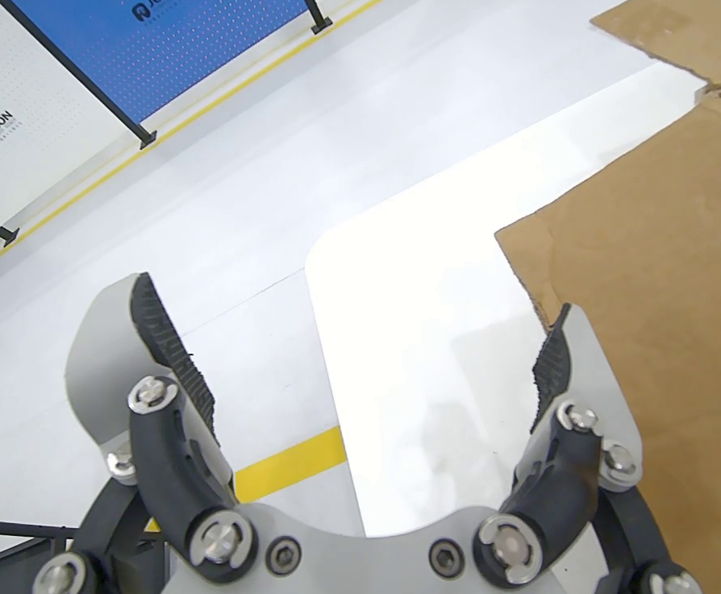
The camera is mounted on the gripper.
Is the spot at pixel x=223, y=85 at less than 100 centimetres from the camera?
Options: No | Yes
No
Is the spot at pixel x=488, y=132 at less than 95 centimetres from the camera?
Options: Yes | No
No
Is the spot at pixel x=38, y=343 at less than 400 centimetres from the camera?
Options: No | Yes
Yes
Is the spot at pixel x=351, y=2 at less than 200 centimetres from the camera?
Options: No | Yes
No
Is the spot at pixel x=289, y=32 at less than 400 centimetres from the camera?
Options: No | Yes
Yes
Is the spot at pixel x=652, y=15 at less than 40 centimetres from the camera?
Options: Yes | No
Yes
